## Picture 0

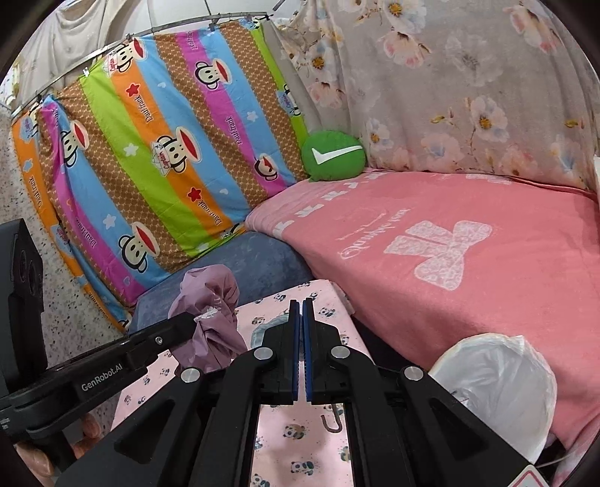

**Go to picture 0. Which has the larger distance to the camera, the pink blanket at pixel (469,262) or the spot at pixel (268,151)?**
That's the spot at pixel (268,151).

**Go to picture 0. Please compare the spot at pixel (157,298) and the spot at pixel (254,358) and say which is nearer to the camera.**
Looks like the spot at pixel (254,358).

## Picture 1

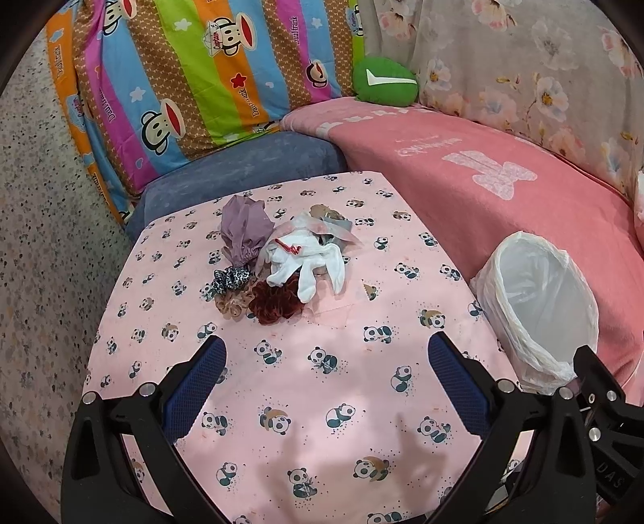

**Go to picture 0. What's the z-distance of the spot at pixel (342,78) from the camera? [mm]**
Close to 891 millimetres.

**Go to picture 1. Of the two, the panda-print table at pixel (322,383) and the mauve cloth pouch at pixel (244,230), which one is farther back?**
The mauve cloth pouch.

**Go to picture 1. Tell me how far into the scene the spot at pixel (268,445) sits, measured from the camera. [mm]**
Looks like 206 millimetres.

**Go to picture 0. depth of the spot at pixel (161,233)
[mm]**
Maybe 905 millimetres.

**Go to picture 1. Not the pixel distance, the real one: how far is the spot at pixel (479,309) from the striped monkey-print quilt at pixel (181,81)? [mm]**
About 1109 millimetres, straight-line.

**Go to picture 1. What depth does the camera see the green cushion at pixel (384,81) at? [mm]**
About 993 millimetres.

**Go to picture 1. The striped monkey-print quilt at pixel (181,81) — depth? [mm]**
I'd estimate 614 millimetres.

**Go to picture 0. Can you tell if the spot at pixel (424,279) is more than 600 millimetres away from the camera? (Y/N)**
N.

